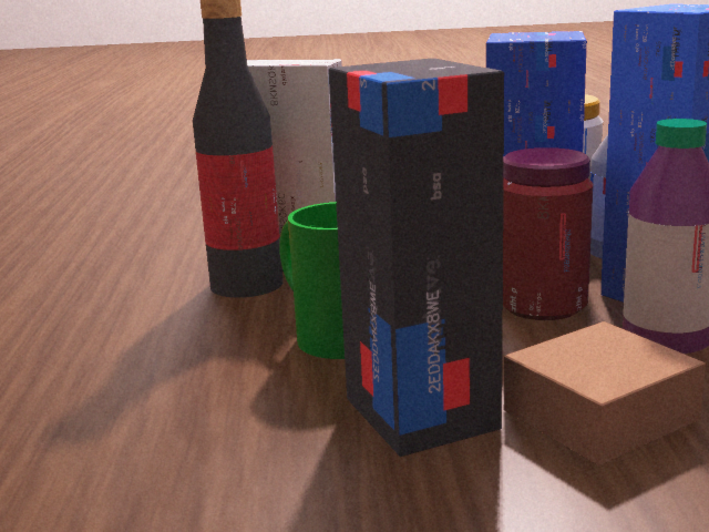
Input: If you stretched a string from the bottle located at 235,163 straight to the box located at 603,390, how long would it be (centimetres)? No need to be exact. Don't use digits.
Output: Thirty-four centimetres.
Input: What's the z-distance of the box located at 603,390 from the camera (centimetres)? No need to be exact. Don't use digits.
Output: Forty-six centimetres.
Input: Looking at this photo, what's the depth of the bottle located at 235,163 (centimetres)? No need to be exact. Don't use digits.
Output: Sixty-eight centimetres.
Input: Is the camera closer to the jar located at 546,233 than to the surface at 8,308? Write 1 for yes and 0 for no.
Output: 1
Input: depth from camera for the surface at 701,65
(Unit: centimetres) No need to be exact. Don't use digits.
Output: Fifty-eight centimetres.
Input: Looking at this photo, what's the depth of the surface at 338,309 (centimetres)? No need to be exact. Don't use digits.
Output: Fifty-nine centimetres.
